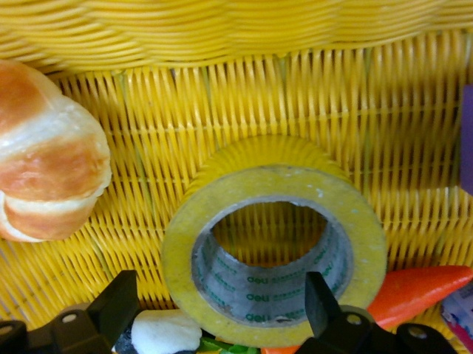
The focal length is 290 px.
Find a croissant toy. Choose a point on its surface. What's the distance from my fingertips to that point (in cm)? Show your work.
Where the fingertips would meet: pixel (220, 288), depth ≈ 16.4 cm
Croissant toy: pixel (44, 155), depth ≈ 12.4 cm
Forward = object depth - fingertip depth = 12.4 - 16.4 = -4.0 cm
Right of the fingertips ≈ -7.4 cm
Down from the fingertips ≈ -7.3 cm
Straight-line distance = √(forward² + right² + down²) = √((-4.0)² + (-7.4)² + (-7.3)²) = 11.1 cm
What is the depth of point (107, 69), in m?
0.149
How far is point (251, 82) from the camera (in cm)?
15.1
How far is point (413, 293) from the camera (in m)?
0.176
